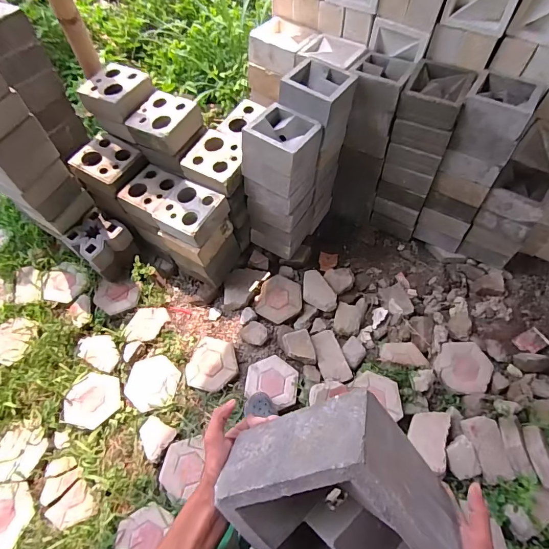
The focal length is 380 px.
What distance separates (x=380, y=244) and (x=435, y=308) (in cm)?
37.0

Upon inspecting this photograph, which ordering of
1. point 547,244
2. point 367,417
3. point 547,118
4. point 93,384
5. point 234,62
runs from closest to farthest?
point 367,417
point 547,118
point 93,384
point 547,244
point 234,62

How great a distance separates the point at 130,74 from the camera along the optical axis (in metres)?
1.382

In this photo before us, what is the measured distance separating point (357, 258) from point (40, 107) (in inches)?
54.84

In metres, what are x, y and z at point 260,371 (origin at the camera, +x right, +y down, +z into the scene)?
(-0.054, 0.374, 1.456)

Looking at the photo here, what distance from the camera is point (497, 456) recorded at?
131.0 cm

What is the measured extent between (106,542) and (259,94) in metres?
1.638

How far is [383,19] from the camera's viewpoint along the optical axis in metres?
1.257

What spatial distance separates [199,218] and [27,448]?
100.9 cm

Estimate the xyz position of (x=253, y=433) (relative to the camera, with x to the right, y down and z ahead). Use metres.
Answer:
(-0.027, 0.204, 0.485)

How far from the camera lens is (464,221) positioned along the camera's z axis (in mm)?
1521

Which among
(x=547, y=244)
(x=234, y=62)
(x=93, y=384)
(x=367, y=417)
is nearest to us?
(x=367, y=417)

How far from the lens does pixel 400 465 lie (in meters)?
0.384

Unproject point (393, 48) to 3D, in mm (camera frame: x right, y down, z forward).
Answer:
(415, -786, 1309)

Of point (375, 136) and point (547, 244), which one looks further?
point (547, 244)

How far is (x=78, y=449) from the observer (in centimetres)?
132.9

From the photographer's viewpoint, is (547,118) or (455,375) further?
(455,375)

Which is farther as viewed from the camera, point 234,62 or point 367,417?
point 234,62

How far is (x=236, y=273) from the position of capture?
1597 mm

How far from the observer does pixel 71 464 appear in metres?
1.306

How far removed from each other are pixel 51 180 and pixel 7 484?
3.491 ft

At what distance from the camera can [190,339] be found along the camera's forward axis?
154.5cm

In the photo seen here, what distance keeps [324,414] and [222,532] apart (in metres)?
0.185
